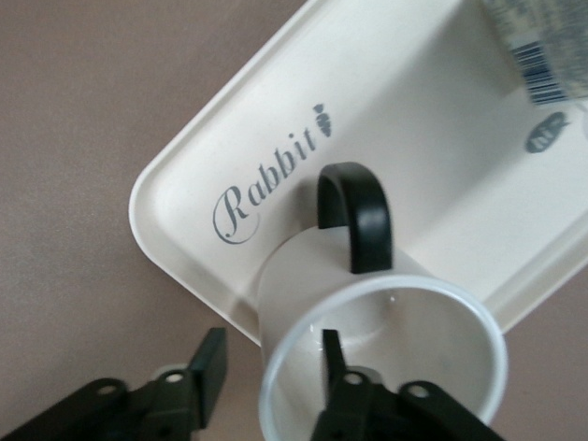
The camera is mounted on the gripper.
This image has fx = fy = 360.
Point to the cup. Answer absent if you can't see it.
381,347
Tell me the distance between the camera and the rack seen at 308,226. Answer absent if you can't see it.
absent
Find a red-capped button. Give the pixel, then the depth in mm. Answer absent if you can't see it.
absent
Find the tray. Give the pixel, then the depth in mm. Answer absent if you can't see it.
181,220, 190 mm
